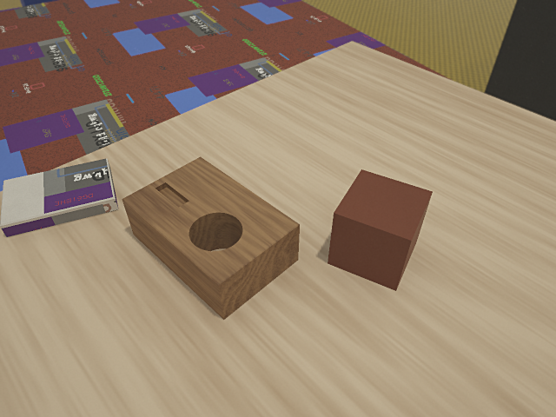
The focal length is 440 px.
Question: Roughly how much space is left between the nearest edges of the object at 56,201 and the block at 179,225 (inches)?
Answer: 1.0 inches.

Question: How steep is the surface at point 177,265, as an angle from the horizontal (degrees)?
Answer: 90°.

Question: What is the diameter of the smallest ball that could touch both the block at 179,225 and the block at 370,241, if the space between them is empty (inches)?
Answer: 0.7 inches.

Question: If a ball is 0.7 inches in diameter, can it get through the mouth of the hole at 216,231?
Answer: Yes.

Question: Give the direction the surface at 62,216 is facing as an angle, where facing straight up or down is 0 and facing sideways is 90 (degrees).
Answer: 90°.

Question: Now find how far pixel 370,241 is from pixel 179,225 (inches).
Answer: 4.0 inches.

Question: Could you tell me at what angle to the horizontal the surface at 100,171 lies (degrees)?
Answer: 0°.

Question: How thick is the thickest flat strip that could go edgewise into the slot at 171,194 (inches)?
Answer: 0.3 inches.

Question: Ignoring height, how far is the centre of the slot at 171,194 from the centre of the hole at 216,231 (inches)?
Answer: 1.6 inches.

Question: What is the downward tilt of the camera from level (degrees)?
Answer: 43°.

